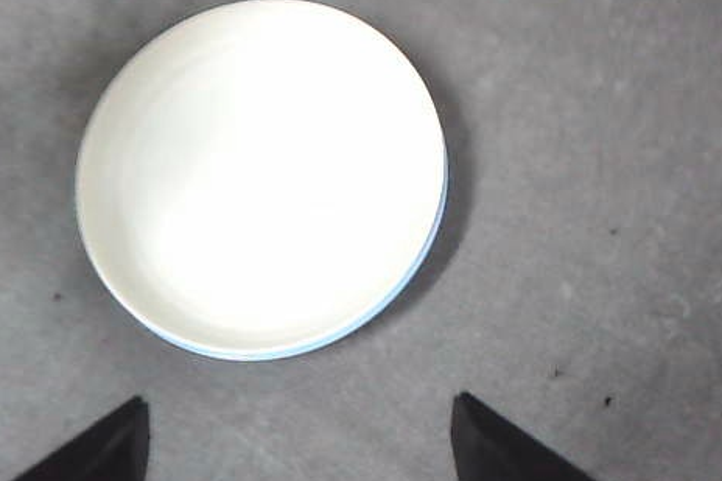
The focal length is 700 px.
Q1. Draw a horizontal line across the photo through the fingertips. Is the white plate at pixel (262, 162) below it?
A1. No.

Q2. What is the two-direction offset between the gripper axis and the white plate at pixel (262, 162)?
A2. It's 2.1 cm to the left and 2.8 cm down.

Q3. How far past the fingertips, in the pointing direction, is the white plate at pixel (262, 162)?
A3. Roughly 29.6 cm.

